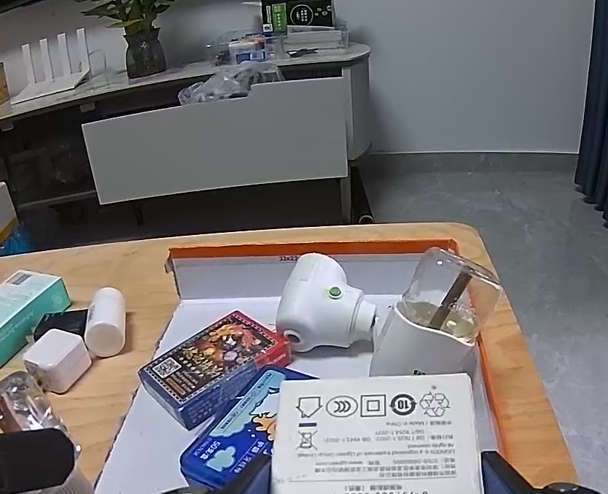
Q1. What distance is the spot at pixel x=359, y=88 from the camera at? No need to be exact.
A1. approximately 129 centimeters

Q2. What distance is the spot at pixel x=403, y=178 from the camera at? No need to be exact.
A2. approximately 167 centimeters

Q3. What distance is the spot at pixel x=461, y=418 from the camera at? No need to be exact.
A3. approximately 12 centimeters

Q4. What distance is the spot at pixel x=102, y=454 from the camera at? No need to be exact.
A4. approximately 31 centimeters

Q5. What distance is the spot at pixel x=366, y=55 from the camera at? No need to be exact.
A5. approximately 128 centimeters

Q6. What distance is the spot at pixel x=103, y=171 from the camera at? No need to be exact.
A6. approximately 122 centimeters

Q7. The spot at pixel x=326, y=462 — depth? No need to be exact.
A7. approximately 12 centimeters

